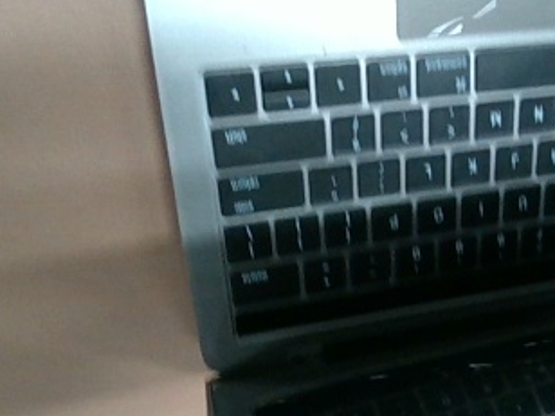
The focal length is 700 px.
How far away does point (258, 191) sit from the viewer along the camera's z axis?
259 mm

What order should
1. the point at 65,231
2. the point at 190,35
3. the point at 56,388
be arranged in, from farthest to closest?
the point at 56,388 → the point at 65,231 → the point at 190,35

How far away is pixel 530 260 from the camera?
29.1 centimetres

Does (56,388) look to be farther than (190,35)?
Yes

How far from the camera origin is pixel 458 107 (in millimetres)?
261

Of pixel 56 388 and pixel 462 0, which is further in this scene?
pixel 56 388

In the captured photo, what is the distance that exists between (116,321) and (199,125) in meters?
0.084

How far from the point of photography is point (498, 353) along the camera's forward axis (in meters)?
0.279

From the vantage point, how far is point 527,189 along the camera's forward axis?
10.98 inches

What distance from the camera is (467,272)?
287mm

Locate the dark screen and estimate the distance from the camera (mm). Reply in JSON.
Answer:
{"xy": [541, 380], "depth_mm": 260}

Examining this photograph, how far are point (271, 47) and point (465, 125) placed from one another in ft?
0.262

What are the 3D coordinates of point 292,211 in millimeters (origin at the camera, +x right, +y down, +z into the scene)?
(6, 2, 265)

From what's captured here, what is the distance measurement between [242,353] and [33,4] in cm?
14.4

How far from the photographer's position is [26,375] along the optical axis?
0.898 feet

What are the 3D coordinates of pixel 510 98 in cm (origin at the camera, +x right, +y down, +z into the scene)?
(9.1, -4.3, 26.5)

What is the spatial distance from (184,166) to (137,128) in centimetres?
2.0

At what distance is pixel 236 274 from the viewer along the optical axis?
268mm
